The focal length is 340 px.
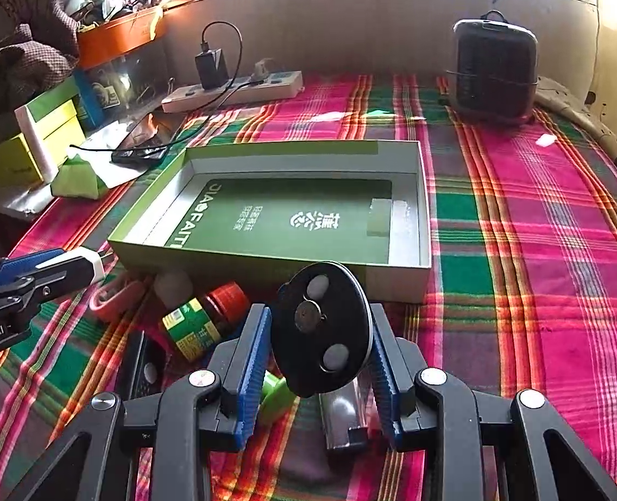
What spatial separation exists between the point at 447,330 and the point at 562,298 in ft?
0.30

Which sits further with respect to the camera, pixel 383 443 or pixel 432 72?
pixel 432 72

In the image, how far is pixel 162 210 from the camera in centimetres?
30.2

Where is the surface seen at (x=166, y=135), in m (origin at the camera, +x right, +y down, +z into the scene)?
(-0.204, -0.161, 0.426)

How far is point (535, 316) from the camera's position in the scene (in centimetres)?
17.8

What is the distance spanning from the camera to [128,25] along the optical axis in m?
0.48

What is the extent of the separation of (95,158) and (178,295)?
9.88 inches

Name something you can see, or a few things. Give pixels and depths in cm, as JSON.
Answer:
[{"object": "black disc", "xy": [321, 328], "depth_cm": 10.5}]

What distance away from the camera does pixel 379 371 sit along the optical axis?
0.280 ft

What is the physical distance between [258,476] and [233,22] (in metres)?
0.73

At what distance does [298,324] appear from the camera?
0.353 feet

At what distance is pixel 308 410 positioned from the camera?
0.17 meters

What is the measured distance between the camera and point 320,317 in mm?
106

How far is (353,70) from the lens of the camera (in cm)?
56.4

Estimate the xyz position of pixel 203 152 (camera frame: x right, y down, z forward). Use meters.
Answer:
(-0.111, -0.102, 0.327)

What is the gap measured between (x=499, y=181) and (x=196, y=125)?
0.43 meters

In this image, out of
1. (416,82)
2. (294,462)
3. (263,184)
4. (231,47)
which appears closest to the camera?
(294,462)

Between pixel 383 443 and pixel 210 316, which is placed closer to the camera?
pixel 383 443
